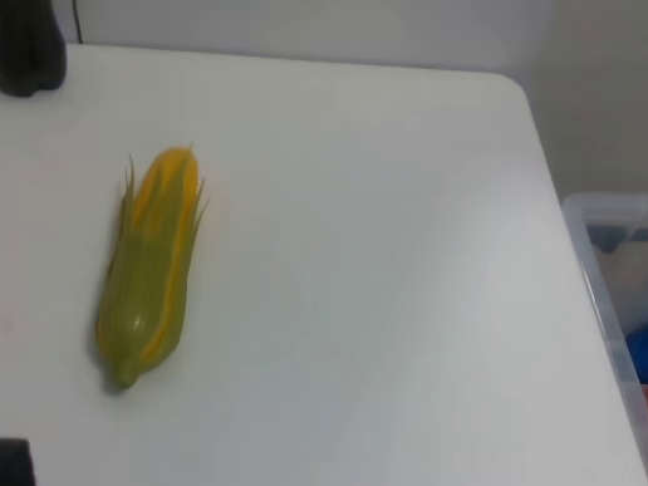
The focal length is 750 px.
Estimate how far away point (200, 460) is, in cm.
43.2
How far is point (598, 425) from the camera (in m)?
0.475
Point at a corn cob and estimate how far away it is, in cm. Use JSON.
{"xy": [150, 265], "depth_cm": 46.0}
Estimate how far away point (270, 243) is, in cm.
54.1
